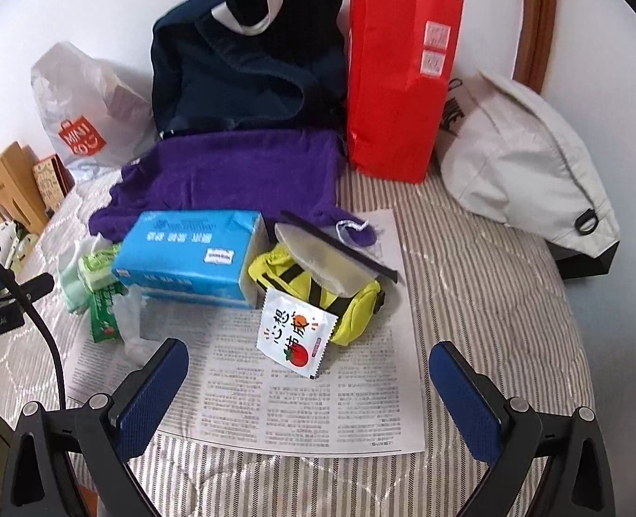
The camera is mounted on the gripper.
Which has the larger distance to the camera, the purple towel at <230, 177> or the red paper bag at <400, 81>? The purple towel
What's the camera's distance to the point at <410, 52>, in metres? 0.243 metres
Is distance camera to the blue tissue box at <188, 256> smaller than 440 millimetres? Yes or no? Yes
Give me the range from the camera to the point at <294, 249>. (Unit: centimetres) 23.0 centimetres
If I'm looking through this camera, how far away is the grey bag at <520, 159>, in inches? 9.9 inches
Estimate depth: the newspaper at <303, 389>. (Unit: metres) 0.221 metres
